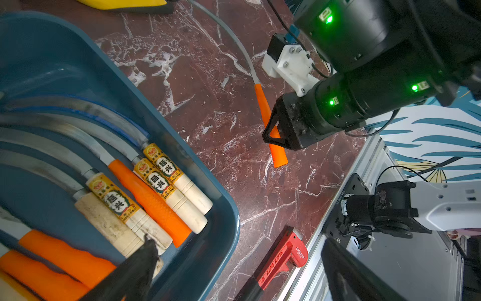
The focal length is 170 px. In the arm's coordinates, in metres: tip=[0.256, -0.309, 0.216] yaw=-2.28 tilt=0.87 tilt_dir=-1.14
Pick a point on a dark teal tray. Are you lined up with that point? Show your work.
Dark teal tray: pixel (223, 208)
Where the gripper would land if lowered vertically: (186, 221)
Error right in the picture ≈ 0.048 m
Error up in the picture ≈ 0.016 m
Picture right, in the arm's axes = (cos(yaw), sin(yaw)) = (cos(-2.28), sin(-2.28)) = (-0.651, -0.759)
Picture up, in the arm's axes = (-sin(yaw), cos(yaw)) = (0.759, -0.651)
Move = error right × picture right + error up × picture up = 0.048 × (-0.651, -0.759) + 0.016 × (0.759, -0.651) = (-0.019, -0.047) m
Target = tip + move = (0.256, -0.309) + (-0.019, -0.047) = (0.237, -0.356) m
Length of the move = √((-0.019)² + (-0.047)²) = 0.051 m
Lined up (within 0.02 m)? 0.051 ≥ 0.02, so no
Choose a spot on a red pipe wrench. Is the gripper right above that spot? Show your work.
Red pipe wrench: pixel (283, 257)
Where the gripper would land if lowered vertically: (186, 221)
Error right in the picture ≈ 0.179 m
Error up in the picture ≈ -0.065 m
Picture right, in the arm's axes = (cos(yaw), sin(yaw)) = (cos(-2.28), sin(-2.28)) = (-0.651, -0.759)
Picture up, in the arm's axes = (-sin(yaw), cos(yaw)) = (0.759, -0.651)
Move = error right × picture right + error up × picture up = 0.179 × (-0.651, -0.759) + (-0.065) × (0.759, -0.651) = (-0.166, -0.094) m
Target = tip + move = (0.256, -0.309) + (-0.166, -0.094) = (0.090, -0.403) m
Length of the move = √((-0.166)² + (-0.094)²) = 0.191 m
Lined up (within 0.02 m)? 0.191 ≥ 0.02, so no
